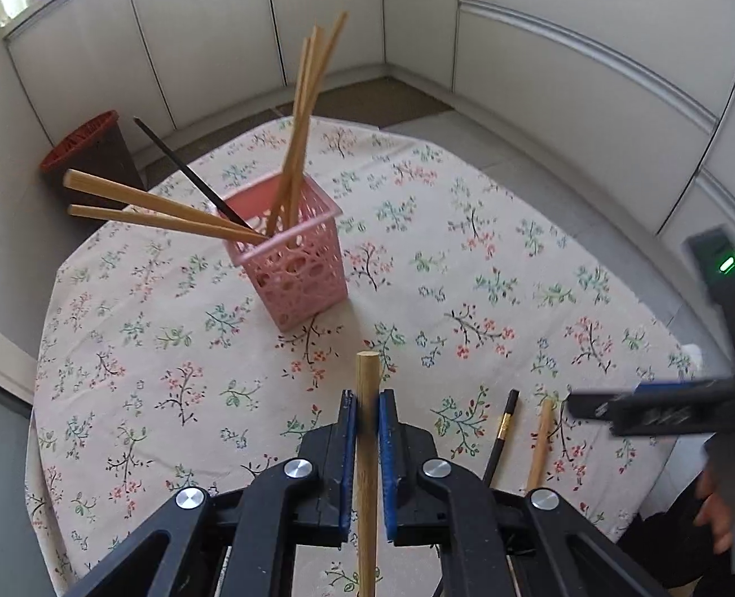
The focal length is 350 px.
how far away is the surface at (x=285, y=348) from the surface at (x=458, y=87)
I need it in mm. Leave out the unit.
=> 995
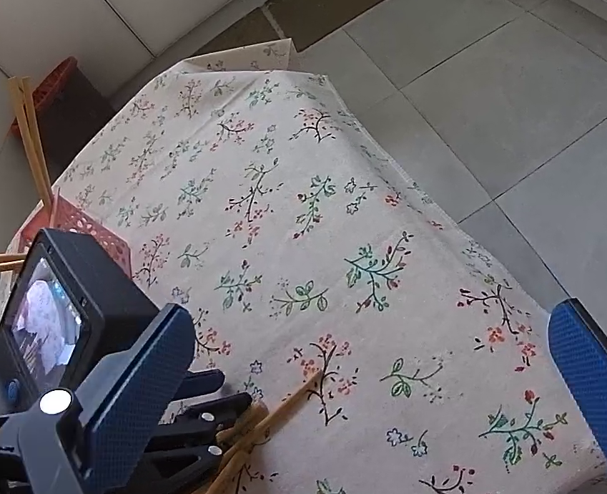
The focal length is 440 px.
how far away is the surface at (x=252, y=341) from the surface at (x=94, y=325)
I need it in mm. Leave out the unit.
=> 166
